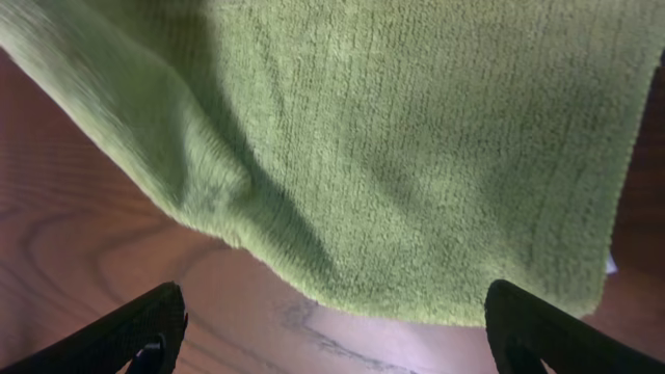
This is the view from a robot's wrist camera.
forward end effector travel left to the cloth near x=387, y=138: 2.8 inches.
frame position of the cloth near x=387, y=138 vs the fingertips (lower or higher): Higher.
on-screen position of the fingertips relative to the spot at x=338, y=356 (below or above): Above.
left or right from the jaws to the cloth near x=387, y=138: Right.
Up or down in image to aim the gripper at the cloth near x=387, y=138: Up.
